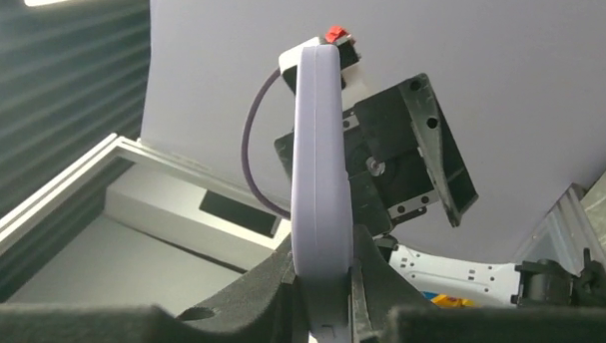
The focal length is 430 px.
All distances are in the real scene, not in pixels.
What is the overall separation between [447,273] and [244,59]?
1.756 feet

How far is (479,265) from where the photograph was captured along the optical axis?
0.610m

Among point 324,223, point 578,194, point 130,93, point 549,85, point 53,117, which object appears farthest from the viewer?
point 130,93

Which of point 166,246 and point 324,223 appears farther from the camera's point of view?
point 166,246

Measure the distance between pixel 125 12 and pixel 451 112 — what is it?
2.947 meters

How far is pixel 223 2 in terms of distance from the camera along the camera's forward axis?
795 mm

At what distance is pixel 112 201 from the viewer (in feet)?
12.130

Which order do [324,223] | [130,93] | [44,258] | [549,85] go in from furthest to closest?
[130,93]
[44,258]
[549,85]
[324,223]

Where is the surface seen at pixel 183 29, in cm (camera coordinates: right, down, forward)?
(-22.2, -26.7, 84.3)

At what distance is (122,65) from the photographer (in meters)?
3.328

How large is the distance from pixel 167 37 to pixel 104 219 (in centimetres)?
324.8

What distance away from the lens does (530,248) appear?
861 mm

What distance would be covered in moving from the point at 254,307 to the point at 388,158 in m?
0.263

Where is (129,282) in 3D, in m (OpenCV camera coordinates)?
(-1.283, 0.831, 3.364)

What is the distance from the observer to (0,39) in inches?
89.85

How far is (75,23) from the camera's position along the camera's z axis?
8.925 ft

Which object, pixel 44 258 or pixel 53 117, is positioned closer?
pixel 53 117

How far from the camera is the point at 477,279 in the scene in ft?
1.973

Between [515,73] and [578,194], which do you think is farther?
[578,194]

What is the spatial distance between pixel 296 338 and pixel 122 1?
3404mm

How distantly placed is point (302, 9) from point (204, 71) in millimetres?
239

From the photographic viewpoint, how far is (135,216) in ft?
12.154

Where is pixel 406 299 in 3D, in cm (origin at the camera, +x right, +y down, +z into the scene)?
(2.0, 2.4, 8.0)
